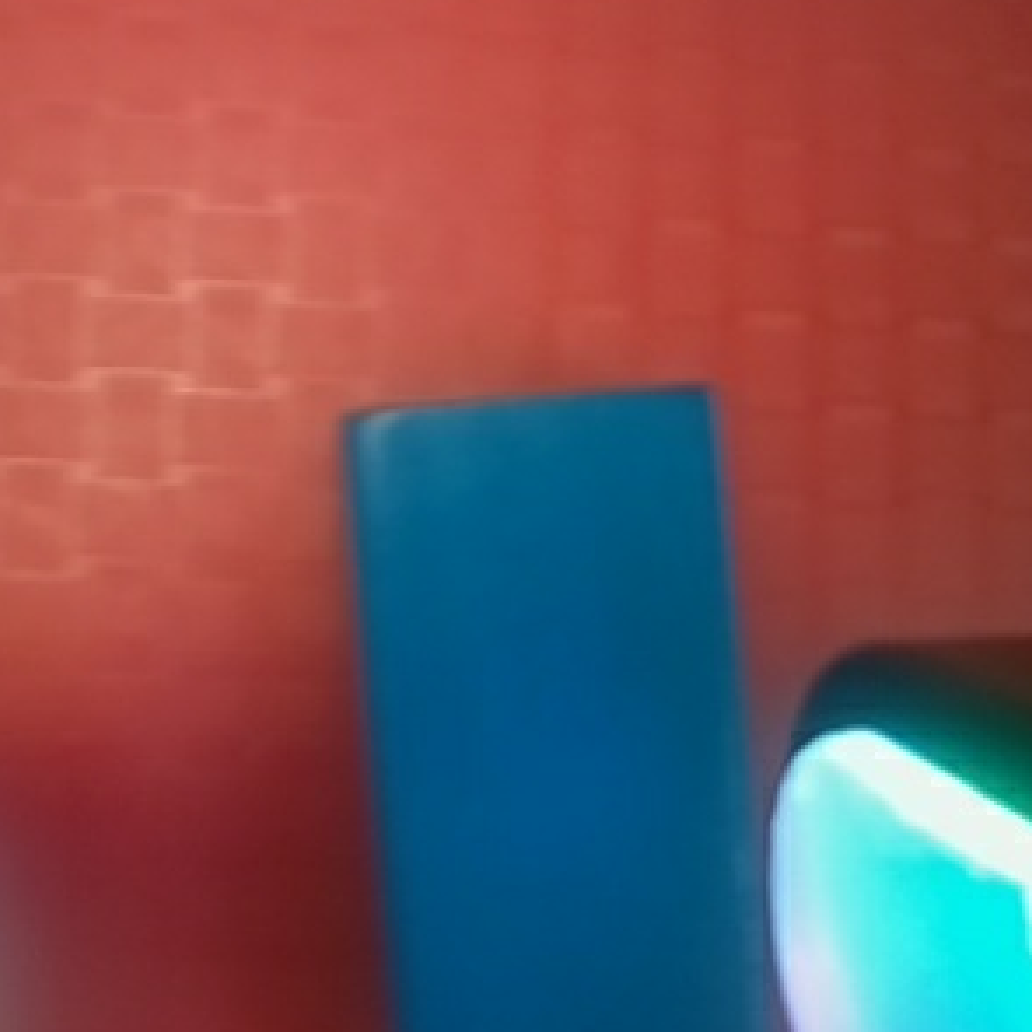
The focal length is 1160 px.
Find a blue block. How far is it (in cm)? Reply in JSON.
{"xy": [554, 708], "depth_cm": 8.3}
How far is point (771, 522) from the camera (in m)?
0.10
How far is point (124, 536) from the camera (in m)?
0.10
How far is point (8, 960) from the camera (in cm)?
9.8
